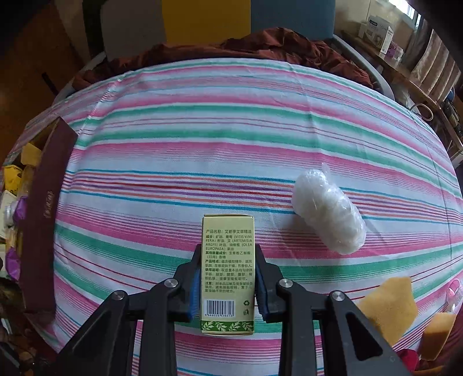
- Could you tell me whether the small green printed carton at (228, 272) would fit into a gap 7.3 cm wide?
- yes
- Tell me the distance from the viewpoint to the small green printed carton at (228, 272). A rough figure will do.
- 9 cm
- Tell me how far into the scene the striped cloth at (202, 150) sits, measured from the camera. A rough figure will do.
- 17 cm
